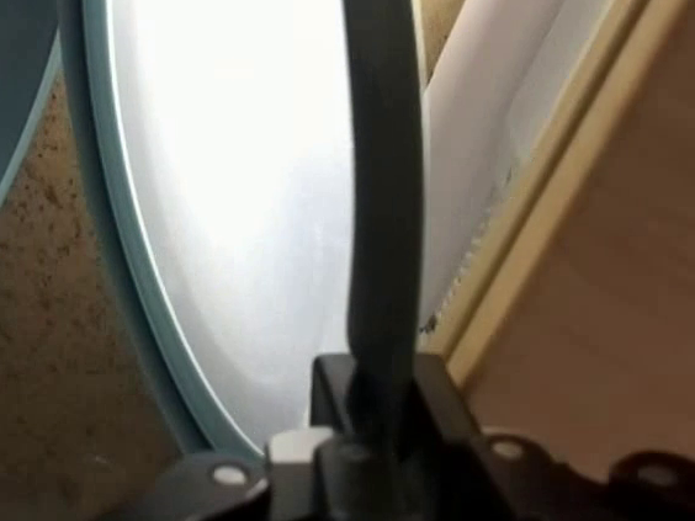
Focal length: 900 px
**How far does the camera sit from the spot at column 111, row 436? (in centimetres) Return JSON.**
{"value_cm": 54.6}

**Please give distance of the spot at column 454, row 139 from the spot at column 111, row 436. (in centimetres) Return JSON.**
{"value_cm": 27.4}

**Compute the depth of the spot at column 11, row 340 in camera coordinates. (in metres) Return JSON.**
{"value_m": 0.523}

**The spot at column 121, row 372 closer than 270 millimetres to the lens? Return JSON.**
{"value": false}

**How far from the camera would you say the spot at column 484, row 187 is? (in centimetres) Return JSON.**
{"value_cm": 46.5}

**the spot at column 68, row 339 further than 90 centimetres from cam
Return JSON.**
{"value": false}

